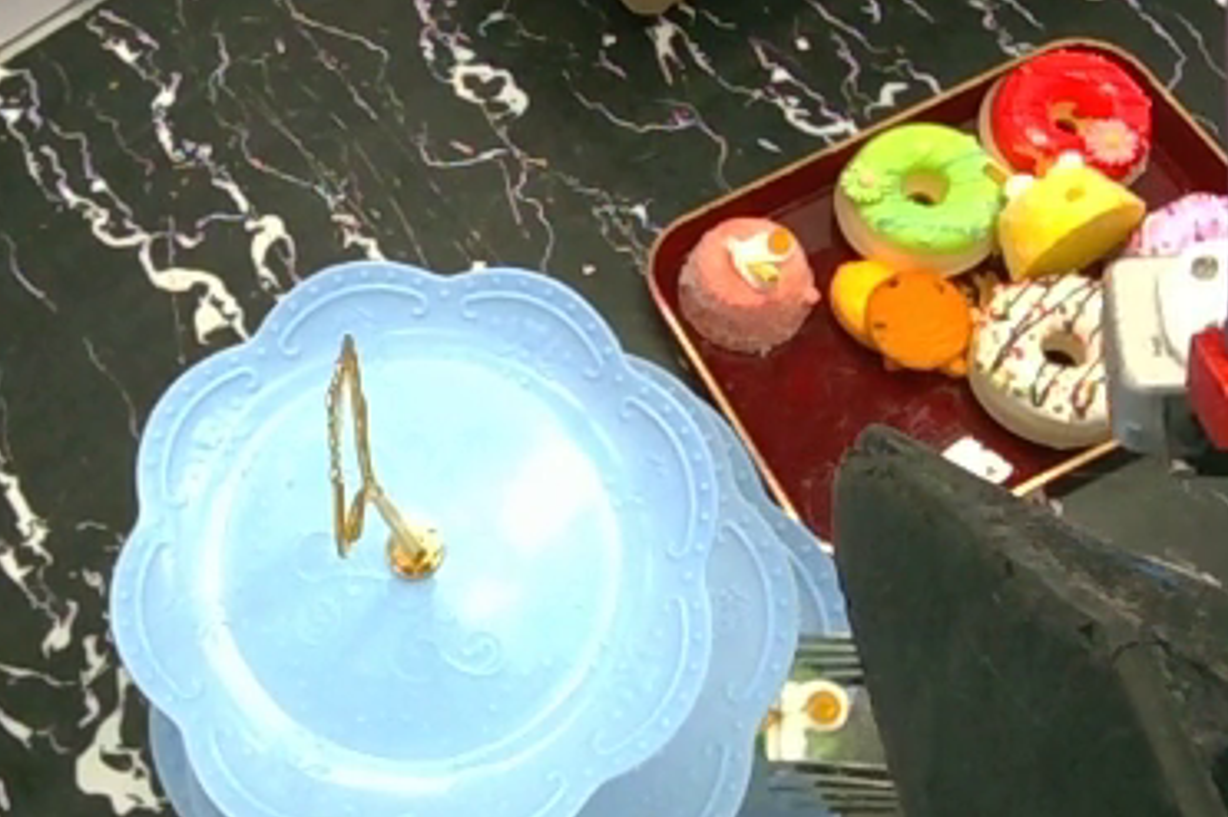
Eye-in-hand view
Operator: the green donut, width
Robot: 0.061 m
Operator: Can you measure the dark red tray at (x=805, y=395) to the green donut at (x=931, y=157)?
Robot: 0.115 m
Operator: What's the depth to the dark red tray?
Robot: 0.587 m
